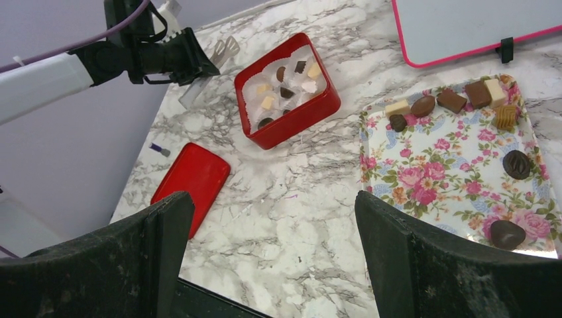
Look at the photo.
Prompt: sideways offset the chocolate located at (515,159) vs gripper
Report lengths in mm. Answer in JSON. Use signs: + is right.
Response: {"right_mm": 286}

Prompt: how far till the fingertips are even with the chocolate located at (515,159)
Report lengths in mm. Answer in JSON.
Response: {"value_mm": 139}

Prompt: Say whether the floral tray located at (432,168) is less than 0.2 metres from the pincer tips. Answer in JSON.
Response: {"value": false}

